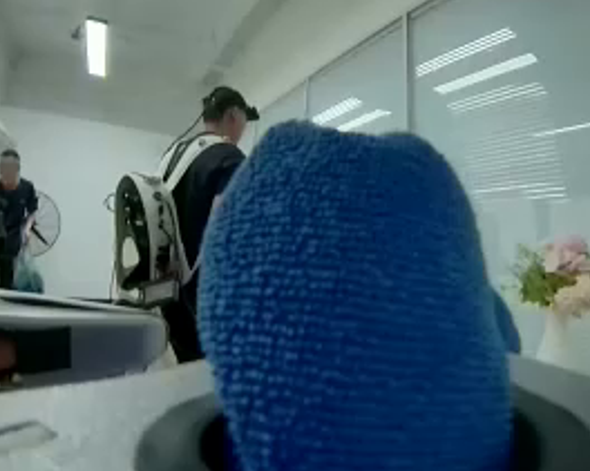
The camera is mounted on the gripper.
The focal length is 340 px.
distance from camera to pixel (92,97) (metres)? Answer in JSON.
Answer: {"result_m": 4.03}
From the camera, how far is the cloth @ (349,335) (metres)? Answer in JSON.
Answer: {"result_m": 0.06}
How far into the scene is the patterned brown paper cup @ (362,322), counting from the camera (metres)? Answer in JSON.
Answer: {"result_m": null}
